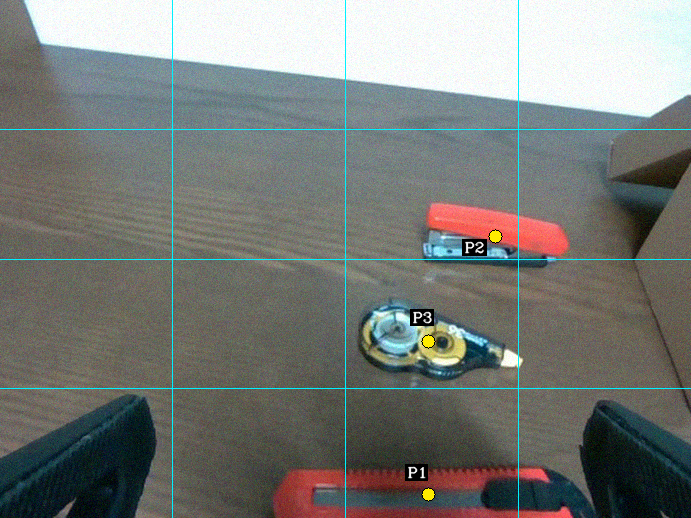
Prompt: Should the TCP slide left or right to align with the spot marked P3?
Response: right

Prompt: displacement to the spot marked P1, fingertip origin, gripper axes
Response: 0.029 m to the right; 0.119 m down; 0.075 m forward

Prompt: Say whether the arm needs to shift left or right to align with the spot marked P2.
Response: right

